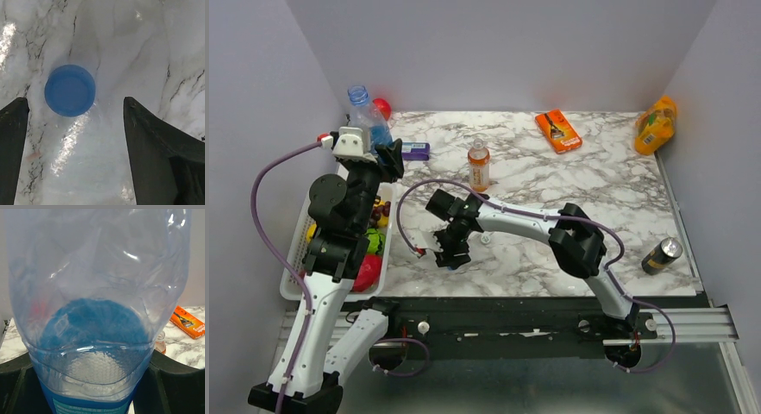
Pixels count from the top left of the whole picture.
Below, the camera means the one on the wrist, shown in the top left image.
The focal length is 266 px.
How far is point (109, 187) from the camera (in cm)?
19.8
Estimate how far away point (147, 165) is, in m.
0.089
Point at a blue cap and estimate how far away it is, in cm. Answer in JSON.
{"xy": [71, 90], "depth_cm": 16.5}
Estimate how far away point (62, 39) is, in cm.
16.9
